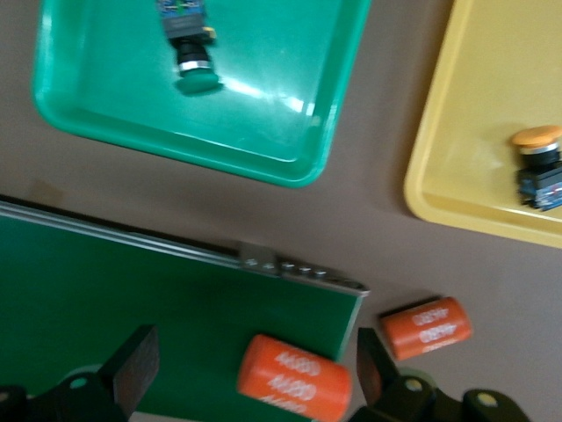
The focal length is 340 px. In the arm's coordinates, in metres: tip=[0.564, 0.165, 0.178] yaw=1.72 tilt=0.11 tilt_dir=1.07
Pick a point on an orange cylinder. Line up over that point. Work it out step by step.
Orange cylinder: pixel (282, 375)
Spot straight below the gripper: (255, 239)
Gap right in the picture ≈ 0.018 m
Gap up in the picture ≈ -0.093 m
Picture right, in the arm's axes = (cos(yaw), sin(yaw)) = (cos(1.72), sin(1.72)) = (-0.149, 0.989)
Picture up, in the arm's axes = (-sin(yaw), cos(yaw)) = (-0.989, -0.149)
Move = gap right × picture right + gap up × picture up = 0.018 × (-0.149, 0.989) + (-0.093) × (-0.989, -0.149) = (0.089, 0.032) m
New position = tip + move = (0.564, 0.165) + (0.089, 0.032) = (0.653, 0.197) m
Length of the move = √(0.089² + 0.032²) = 0.095 m
Already lined up (within 0.02 m)? 0.095 ≥ 0.02, so no
